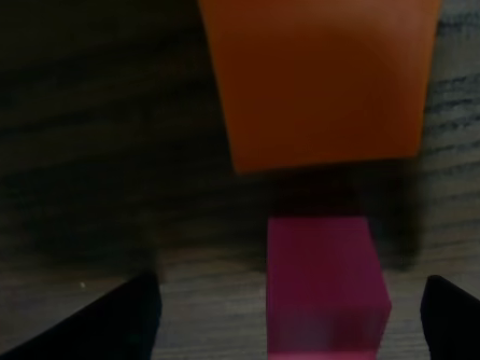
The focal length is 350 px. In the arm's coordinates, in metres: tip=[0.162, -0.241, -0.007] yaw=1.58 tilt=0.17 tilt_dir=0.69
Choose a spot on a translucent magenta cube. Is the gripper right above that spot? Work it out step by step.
Translucent magenta cube: at (325, 279)
Where the gripper would land: (285, 271)
Offset right in the image ≈ 0.007 m
Offset up in the image ≈ 0.022 m, ignoring height (the point only appears below the landing spot because of the viewpoint)
Image right, in the arm's axes = (cos(yaw), sin(yaw)) = (cos(1.58), sin(1.58)) = (-0.009, 1.000)
Image up, in the arm's axes = (-sin(yaw), cos(yaw)) = (-1.000, -0.009)
Move = offset right × image right + offset up × image up = 0.007 × (-0.009, 1.000) + 0.022 × (-1.000, -0.009) = (-0.022, 0.007) m
Goal = tip + move = (0.162, -0.241) + (-0.022, 0.007) = (0.140, -0.234) m
Length of the move = √((-0.022)² + 0.007²) = 0.023 m
Lined up (within 0.02 m)? 0.023 ≥ 0.02, so no
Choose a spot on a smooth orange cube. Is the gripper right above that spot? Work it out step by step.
Smooth orange cube: at (321, 69)
Where the gripper would land: (285, 271)
Offset right in the image ≈ 0.005 m
Offset up in the image ≈ 0.070 m
Image right, in the arm's axes = (cos(yaw), sin(yaw)) = (cos(1.58), sin(1.58)) = (-0.009, 1.000)
Image up, in the arm's axes = (-sin(yaw), cos(yaw)) = (-1.000, -0.009)
Move = offset right × image right + offset up × image up = 0.005 × (-0.009, 1.000) + 0.070 × (-1.000, -0.009) = (-0.070, 0.004) m
Goal = tip + move = (0.162, -0.241) + (-0.070, 0.004) = (0.092, -0.237) m
Length of the move = √((-0.070)² + 0.004²) = 0.070 m
Lined up (within 0.02 m)? 0.070 ≥ 0.02, so no
